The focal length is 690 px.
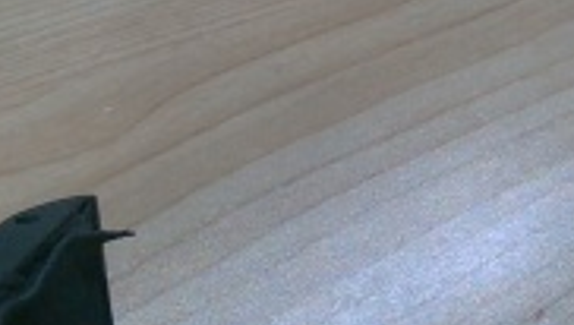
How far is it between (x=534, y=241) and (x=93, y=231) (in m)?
0.083

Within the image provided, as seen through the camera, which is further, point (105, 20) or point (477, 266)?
point (105, 20)

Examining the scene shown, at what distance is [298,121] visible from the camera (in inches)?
5.70

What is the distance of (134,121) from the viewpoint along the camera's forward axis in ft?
0.473

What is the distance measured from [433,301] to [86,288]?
0.205ft

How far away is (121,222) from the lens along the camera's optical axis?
0.430 ft

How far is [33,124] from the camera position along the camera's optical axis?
0.470ft

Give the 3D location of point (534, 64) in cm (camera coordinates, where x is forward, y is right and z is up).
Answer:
(15.5, 5.6, 2.2)

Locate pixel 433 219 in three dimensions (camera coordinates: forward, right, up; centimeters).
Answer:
(13.2, 2.9, -1.1)

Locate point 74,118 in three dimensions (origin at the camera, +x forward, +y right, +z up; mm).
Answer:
(144, -43, 8)

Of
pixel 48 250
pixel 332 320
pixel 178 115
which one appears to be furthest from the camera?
pixel 178 115

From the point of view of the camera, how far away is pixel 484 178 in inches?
5.42

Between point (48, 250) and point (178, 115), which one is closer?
point (48, 250)

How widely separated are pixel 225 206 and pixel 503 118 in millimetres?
62

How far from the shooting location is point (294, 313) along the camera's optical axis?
0.397ft

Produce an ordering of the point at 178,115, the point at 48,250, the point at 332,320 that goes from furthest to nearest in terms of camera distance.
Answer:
the point at 178,115 > the point at 332,320 > the point at 48,250

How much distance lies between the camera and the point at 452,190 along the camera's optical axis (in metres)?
0.136

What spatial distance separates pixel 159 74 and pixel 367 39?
0.047 m

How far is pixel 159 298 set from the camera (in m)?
0.122

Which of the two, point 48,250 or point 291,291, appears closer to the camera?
point 48,250

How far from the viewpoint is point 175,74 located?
151 mm

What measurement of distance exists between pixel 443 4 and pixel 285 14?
3.7 centimetres

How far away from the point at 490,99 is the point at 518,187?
23 millimetres
